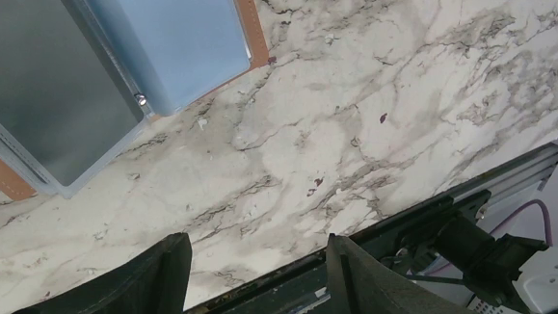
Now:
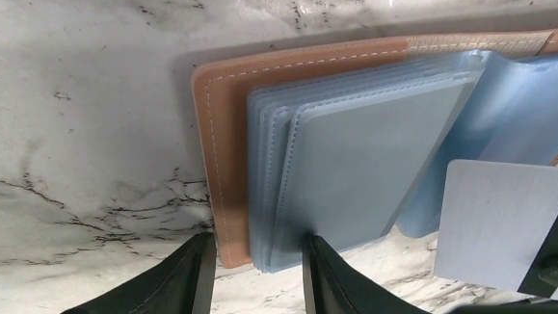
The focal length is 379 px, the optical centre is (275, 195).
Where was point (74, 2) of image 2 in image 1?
out of view
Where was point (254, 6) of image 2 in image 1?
out of view
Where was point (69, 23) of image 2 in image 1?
out of view
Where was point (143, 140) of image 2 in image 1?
out of view
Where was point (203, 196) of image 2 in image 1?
out of view
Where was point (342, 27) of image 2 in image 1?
out of view
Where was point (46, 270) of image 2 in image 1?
out of view
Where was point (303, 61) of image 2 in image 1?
out of view
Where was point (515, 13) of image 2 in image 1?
out of view
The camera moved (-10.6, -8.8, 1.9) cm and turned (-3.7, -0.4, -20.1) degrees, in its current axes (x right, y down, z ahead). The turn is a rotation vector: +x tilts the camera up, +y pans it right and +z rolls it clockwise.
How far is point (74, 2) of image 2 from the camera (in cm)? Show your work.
In image 1: out of view, so can't triangulate
Depth ≈ 7.7 cm
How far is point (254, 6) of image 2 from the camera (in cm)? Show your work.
In image 1: out of view, so can't triangulate
Depth ≈ 8.9 cm
